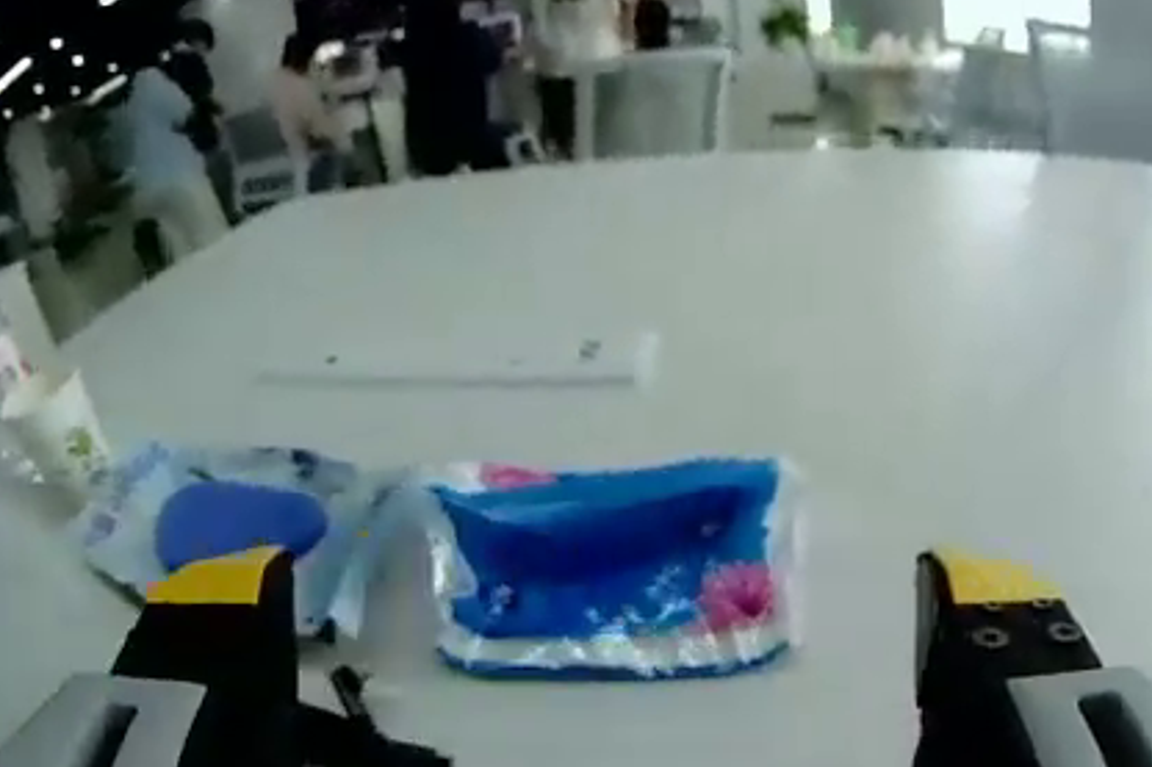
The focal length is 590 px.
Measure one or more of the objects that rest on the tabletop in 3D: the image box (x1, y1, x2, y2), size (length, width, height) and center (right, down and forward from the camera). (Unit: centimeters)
1. blue tissue pack: [429, 460, 803, 678], [13.5, 6.0, 4.2], [1.3, 7.1, 20.6] cm

